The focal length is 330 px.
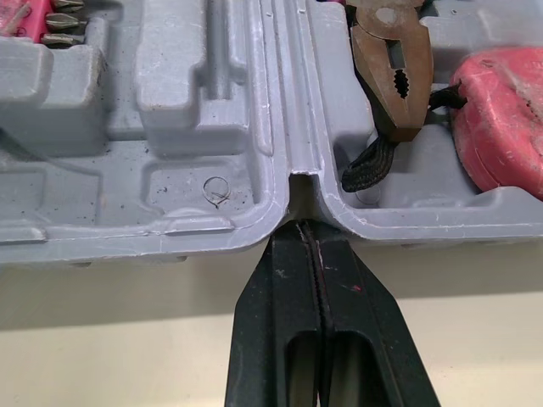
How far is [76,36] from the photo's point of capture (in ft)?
0.338

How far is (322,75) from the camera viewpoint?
102mm

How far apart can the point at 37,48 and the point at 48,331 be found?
0.254 ft

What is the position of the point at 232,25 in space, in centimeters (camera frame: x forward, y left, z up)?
(10.8, 1.3, 5.7)

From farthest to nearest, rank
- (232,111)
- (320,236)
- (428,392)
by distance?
(232,111), (320,236), (428,392)

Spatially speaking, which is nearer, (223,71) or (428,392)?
(428,392)

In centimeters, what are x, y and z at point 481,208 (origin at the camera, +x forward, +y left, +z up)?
(9.1, -5.7, -0.1)

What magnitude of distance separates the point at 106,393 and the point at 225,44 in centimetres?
10.6

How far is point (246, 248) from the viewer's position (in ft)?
0.256

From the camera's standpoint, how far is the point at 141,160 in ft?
0.340

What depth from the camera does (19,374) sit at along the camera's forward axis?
3.31 inches

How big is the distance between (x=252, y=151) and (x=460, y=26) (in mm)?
93

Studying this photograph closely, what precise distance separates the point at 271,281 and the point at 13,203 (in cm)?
8.0

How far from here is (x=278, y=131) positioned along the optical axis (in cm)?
8.9

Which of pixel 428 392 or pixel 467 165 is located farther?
pixel 467 165

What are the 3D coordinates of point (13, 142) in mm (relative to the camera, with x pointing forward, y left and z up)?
(99, 77, 18)

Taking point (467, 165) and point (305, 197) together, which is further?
point (467, 165)

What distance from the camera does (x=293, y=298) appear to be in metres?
0.062

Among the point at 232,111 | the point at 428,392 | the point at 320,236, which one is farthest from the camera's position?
the point at 232,111

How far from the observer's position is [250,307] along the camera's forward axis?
2.44 inches

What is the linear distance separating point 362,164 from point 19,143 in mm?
101

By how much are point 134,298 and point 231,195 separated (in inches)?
1.56

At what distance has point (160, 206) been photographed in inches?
3.92
